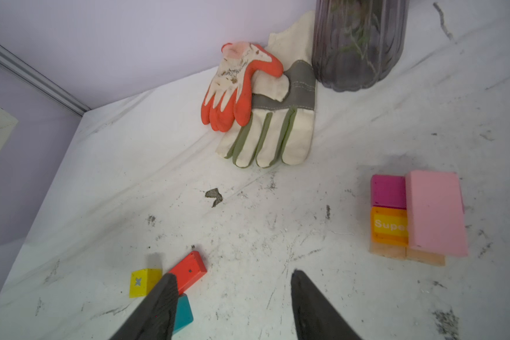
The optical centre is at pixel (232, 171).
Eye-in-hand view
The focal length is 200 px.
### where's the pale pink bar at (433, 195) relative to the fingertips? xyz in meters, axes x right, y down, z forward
(0.161, -0.030, 0.060)

